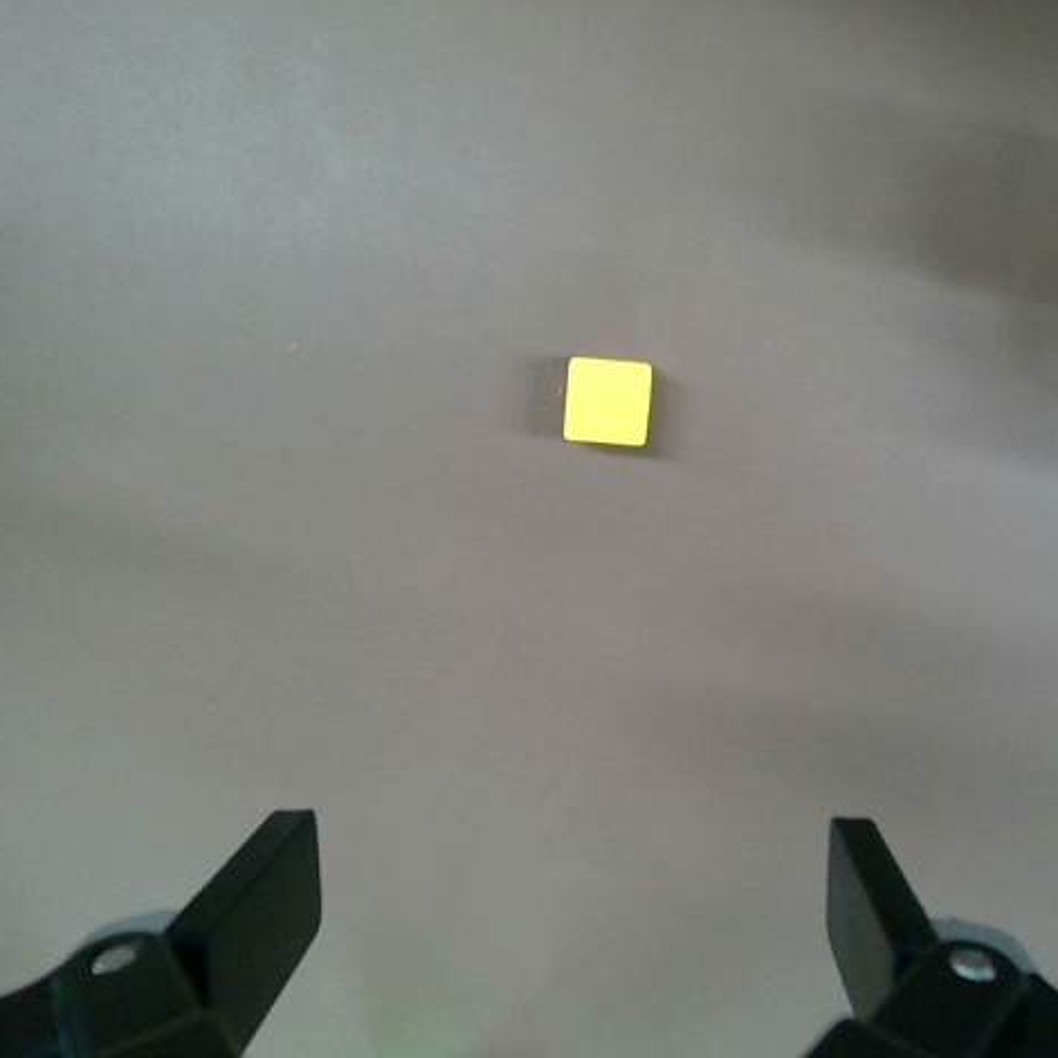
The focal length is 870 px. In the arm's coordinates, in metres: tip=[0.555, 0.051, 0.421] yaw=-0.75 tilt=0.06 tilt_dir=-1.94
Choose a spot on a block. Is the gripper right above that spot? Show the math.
Block: at (609, 400)
Where the gripper would land: (602, 503)
Error right in the picture ≈ 0.006 m
Error up in the picture ≈ 0.070 m
Picture right, in the arm's axes = (cos(yaw), sin(yaw)) = (cos(-0.75), sin(-0.75)) = (0.732, -0.682)
Picture up, in the arm's axes = (-sin(yaw), cos(yaw)) = (0.682, 0.732)
Move = error right · picture right + error up · picture up = 0.006 · (0.732, -0.682) + 0.070 · (0.682, 0.732) = (0.052, 0.047) m
New position = tip + move = (0.555, 0.051) + (0.052, 0.047) = (0.607, 0.098) m
Distance to move = √(0.052² + 0.047²) = 0.070 m
Lined up (within 0.02 m)? 0.070 ≥ 0.02, so no
